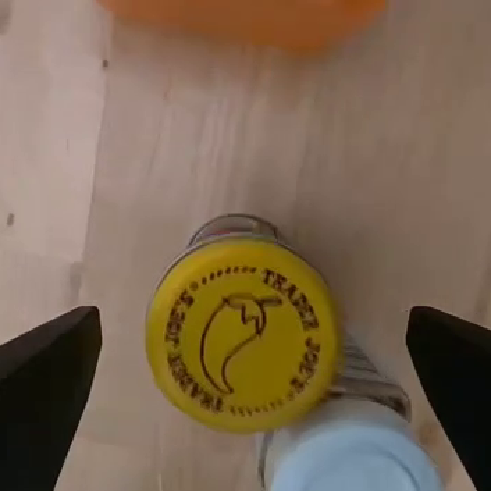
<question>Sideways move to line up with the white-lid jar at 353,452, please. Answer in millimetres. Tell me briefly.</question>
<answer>Laterally, the white-lid jar at 353,452 lies away from the gripper tips by 26 millimetres right.</answer>
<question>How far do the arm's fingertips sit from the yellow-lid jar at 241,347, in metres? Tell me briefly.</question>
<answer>Right now, the yellow-lid jar at 241,347 is 0.005 metres from the gripper tips.</answer>
